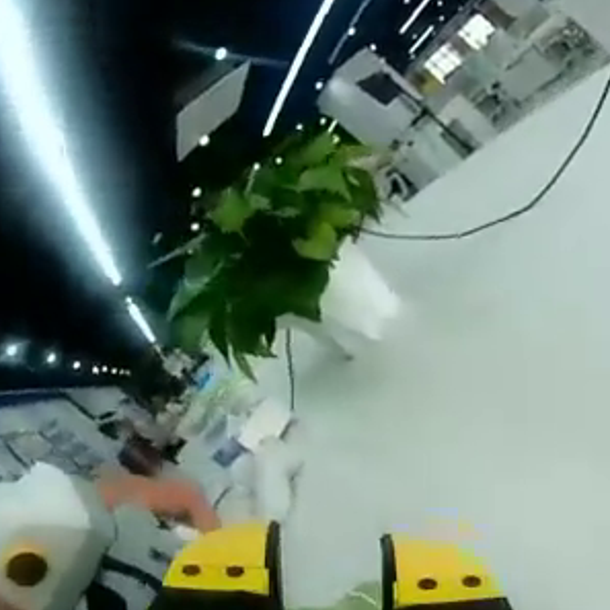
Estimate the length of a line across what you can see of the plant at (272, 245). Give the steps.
True size ≈ 18.1 cm
Edges: (214, 199), (325, 288)
Size in the image = √((325 − 214)² + (288 − 199)²) = 142 px
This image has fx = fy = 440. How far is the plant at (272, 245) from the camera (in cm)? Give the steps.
Depth = focal length × true size / size in the image = 440 × 18.1 / 142 = 56.1 cm
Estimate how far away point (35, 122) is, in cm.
178.5
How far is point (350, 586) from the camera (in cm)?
27.8
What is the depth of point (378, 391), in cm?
50.2
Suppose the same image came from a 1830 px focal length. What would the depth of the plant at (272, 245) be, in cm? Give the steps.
Depth = focal length × true size / size in the image = 1830 × 18.1 / 142 = 233.3 cm
